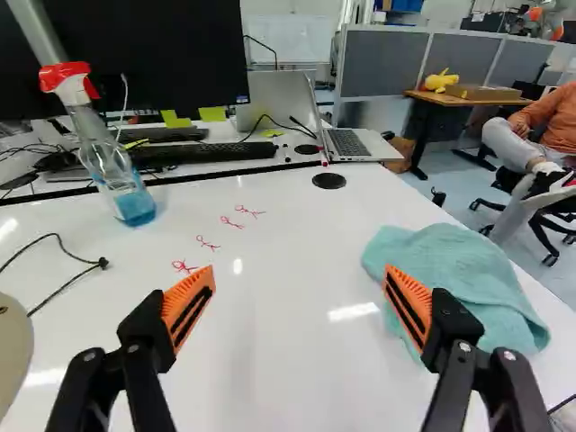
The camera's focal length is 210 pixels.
(1) Which one is less deep in the scene, the counter near (269, 378) or point (68, 238)?
a. point (68, 238)
b. the counter near (269, 378)
Solution: b. the counter near (269, 378)
(2) Which one is less deep in the scene, the green towel near (449, 269) or point (419, 296)?
a. the green towel near (449, 269)
b. point (419, 296)
Solution: b. point (419, 296)
(3) Which one is less deep in the scene, point (368, 122) or point (236, 349)?
a. point (368, 122)
b. point (236, 349)
Solution: b. point (236, 349)
(4) Which one is less deep in the scene, point (319, 341) or point (451, 57)?
a. point (319, 341)
b. point (451, 57)
Solution: a. point (319, 341)
(5) What's the distance between the counter near (269, 378) and point (368, 122)?
a. 1.600m
b. 0.968m
c. 0.586m
d. 2.644m
Solution: d. 2.644m
(6) Work out how far point (287, 335) is from the camera's viewpoint.
a. 0.076m
b. 0.260m
c. 0.140m
d. 0.483m
Solution: b. 0.260m
(7) Taking depth into account, what's the distance between point (419, 296) and the green towel near (449, 269)?
a. 0.443m
b. 0.180m
c. 0.283m
Solution: b. 0.180m
(8) Estimate the distance that separates point (319, 341) and point (236, 349).
a. 0.206m
b. 0.098m
Solution: b. 0.098m
